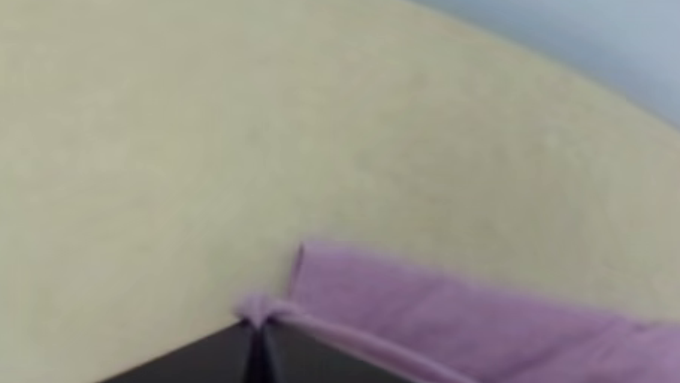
distant one of the point at (232, 112), the point at (547, 163) ... the point at (547, 163)
camera depth of the point at (429, 359) ... 8 inches
camera range to the point at (464, 138) ... 11 inches
distance camera to the point at (401, 184) ... 10 inches
the point at (135, 142) z-depth ... 9 inches
